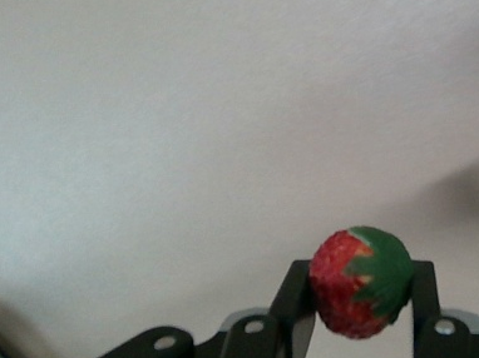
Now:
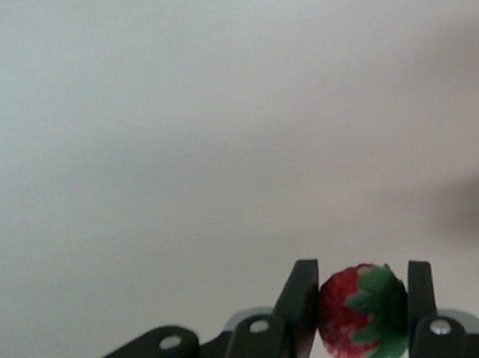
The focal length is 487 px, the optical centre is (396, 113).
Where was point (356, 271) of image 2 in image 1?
moved
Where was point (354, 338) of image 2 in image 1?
moved
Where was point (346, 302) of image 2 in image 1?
moved
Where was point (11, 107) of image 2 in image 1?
out of view
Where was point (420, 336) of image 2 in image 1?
on the gripper
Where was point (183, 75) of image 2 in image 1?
out of view
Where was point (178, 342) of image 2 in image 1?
on the gripper
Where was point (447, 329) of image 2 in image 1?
on the gripper
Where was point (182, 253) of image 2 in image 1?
out of view
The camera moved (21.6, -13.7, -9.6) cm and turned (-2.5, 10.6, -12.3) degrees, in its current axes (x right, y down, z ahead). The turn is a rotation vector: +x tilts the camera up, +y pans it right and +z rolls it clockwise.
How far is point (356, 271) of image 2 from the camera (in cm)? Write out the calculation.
Match in image 1: it moved, so can't triangulate
Depth by eye ~ 15.9 cm
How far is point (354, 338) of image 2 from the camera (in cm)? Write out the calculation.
Match in image 1: it moved, so can't triangulate
Depth by eye ~ 14.6 cm
